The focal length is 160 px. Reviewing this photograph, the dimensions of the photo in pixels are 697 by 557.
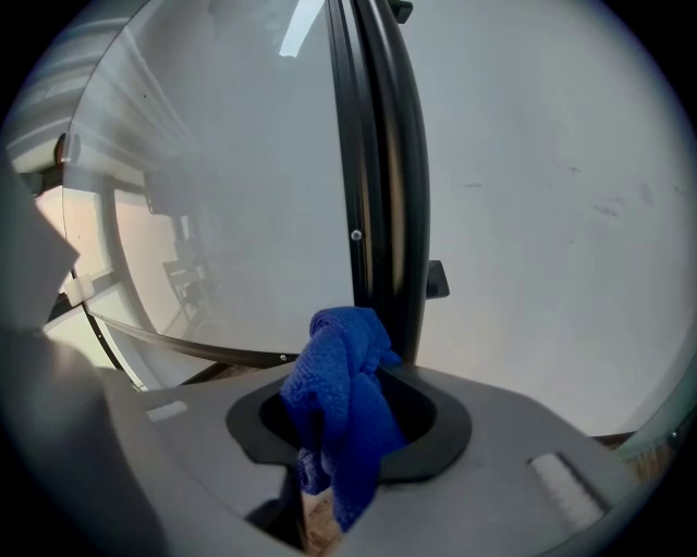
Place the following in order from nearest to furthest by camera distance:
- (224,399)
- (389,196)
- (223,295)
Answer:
1. (224,399)
2. (389,196)
3. (223,295)

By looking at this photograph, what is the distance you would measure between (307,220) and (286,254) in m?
0.026

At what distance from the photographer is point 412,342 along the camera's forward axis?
0.349 ft

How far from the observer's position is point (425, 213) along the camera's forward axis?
7.3cm

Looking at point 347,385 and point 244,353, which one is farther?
point 244,353

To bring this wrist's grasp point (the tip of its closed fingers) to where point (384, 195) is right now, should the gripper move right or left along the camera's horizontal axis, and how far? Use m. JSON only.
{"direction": "right", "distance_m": 0.024}

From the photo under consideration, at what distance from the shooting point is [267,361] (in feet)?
0.428

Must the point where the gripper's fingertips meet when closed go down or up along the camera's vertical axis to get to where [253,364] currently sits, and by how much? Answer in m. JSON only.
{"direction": "down", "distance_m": 0.030}

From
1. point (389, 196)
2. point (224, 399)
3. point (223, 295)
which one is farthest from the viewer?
point (223, 295)

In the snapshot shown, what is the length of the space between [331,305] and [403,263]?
55 mm

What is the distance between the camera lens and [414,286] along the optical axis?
8.5 centimetres

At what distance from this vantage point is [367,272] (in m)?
0.098

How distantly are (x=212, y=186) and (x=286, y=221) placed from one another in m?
0.063

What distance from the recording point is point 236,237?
97 mm

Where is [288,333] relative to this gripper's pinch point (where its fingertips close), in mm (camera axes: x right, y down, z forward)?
(-43, -8, 16)

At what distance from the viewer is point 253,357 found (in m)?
0.133

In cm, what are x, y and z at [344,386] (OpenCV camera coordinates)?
(-0.3, 4.7, 6.3)

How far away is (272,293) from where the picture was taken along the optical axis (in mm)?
109

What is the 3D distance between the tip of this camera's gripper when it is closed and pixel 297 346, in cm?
4.6

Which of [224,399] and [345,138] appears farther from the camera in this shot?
[345,138]

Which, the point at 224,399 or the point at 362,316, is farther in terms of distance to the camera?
the point at 362,316

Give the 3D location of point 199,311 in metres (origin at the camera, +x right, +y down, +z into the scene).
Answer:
(-0.148, 0.034, 0.126)

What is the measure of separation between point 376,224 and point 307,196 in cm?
4.4

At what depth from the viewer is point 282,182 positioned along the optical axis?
0.086 meters

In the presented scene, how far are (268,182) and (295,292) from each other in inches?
2.85

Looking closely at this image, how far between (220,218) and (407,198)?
0.388ft

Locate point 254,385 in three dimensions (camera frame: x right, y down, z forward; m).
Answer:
(-0.044, 0.050, 0.061)
